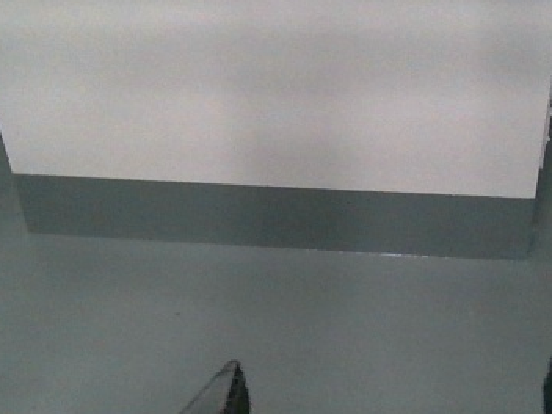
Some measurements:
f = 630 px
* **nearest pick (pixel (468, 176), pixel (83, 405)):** Pixel (83, 405)
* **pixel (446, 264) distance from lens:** 993 millimetres
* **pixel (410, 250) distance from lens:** 1016 millimetres
